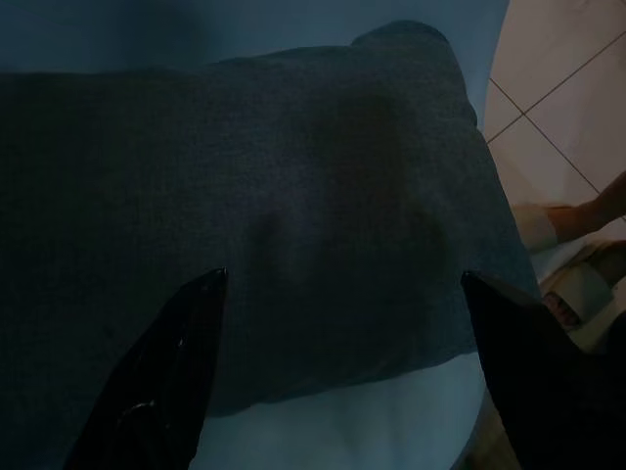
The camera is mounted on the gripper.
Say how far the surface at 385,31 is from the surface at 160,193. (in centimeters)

Approximately 21.2 cm.

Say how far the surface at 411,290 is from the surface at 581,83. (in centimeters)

Approximately 100.2 cm.

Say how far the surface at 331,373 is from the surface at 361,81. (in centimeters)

Approximately 16.7 cm.

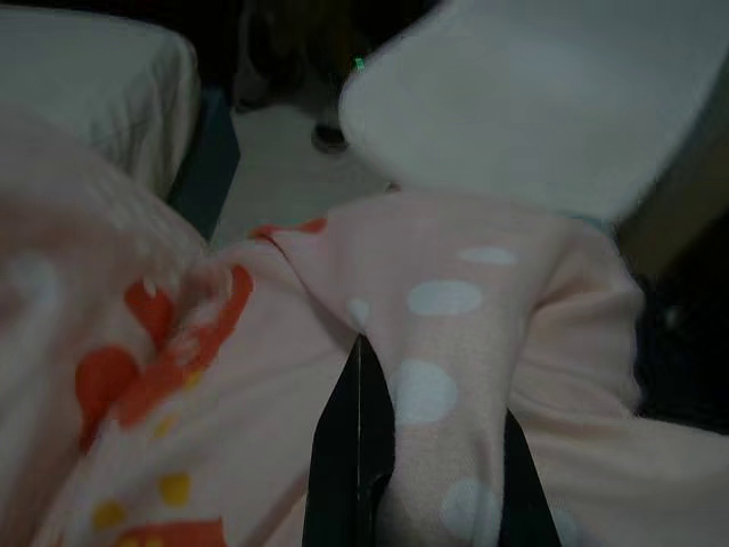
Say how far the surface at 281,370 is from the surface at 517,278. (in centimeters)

Approximately 7.0 cm.

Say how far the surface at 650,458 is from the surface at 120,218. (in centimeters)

Approximately 22.7 cm.

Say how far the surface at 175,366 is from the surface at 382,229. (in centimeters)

Approximately 8.6 cm.

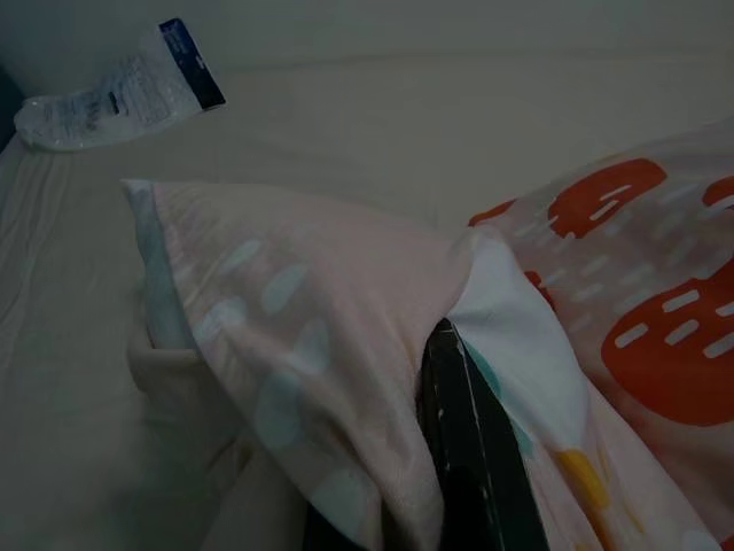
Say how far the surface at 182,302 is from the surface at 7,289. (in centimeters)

Approximately 61.7 cm.

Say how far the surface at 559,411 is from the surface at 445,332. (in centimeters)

Approximately 4.4 cm.

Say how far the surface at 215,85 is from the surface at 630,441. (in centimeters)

Approximately 83.9 cm.

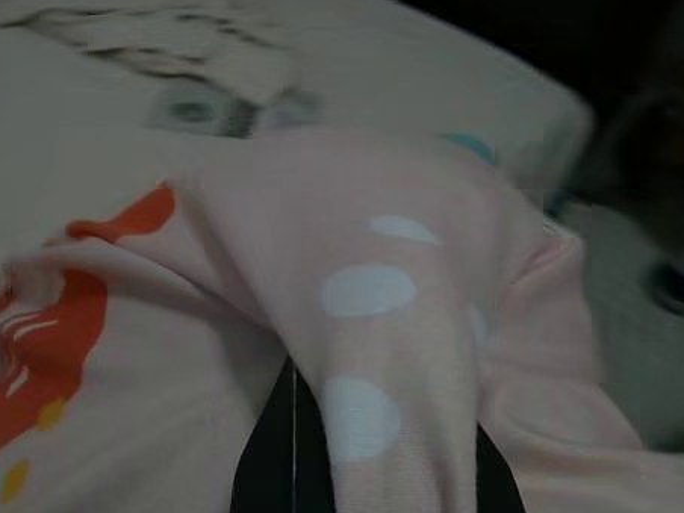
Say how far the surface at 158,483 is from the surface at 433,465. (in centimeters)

Approximately 5.6 cm.

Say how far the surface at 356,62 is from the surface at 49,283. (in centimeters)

Approximately 81.8 cm.

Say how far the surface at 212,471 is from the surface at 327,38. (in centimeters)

Approximately 93.9 cm.

